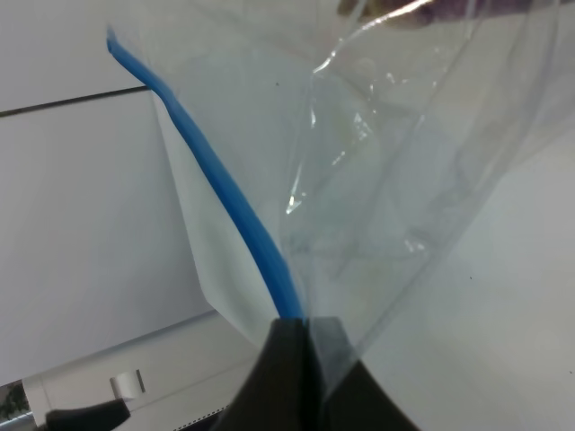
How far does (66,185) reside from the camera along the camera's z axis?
63.2cm

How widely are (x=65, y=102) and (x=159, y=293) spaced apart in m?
0.262

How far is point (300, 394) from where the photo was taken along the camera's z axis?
0.088 m

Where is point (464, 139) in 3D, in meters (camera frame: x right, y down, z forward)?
(0.090, -0.040, 0.274)

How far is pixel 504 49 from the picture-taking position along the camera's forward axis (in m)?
0.245

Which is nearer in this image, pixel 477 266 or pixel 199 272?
pixel 477 266

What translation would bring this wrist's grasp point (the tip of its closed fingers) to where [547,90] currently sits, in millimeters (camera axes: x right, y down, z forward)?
(106, -85, 111)

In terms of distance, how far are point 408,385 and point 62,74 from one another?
19.21 inches

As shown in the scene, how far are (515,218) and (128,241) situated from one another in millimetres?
520

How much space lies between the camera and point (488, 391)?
0.969ft

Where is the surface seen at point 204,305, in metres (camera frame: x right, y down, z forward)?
(-0.111, 0.119, 0.743)

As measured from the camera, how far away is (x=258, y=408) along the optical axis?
0.270ft

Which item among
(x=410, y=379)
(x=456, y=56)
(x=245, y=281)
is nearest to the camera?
(x=456, y=56)

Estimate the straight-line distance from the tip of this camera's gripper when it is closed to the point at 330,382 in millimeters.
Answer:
31

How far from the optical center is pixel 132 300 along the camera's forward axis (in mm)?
699

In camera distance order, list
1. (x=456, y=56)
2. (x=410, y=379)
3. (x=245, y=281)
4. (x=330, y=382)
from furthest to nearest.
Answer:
(x=245, y=281) > (x=410, y=379) > (x=456, y=56) > (x=330, y=382)

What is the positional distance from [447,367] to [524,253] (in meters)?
0.095

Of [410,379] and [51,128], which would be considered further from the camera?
[51,128]

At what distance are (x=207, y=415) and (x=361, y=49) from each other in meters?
0.872

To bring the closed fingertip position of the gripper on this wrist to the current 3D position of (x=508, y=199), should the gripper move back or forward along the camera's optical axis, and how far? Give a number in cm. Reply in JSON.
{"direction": "forward", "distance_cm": 13.8}

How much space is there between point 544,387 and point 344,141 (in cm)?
17.6

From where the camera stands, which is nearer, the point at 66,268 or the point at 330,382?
the point at 330,382

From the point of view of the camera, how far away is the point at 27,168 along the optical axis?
2.003ft

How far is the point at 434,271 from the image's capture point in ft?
1.013

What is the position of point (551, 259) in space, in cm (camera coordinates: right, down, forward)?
(12.1, 1.8, 24.8)

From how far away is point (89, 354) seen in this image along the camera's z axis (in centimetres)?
69.4

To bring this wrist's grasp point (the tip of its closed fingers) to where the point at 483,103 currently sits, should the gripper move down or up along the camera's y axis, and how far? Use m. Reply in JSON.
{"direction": "up", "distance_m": 0.086}
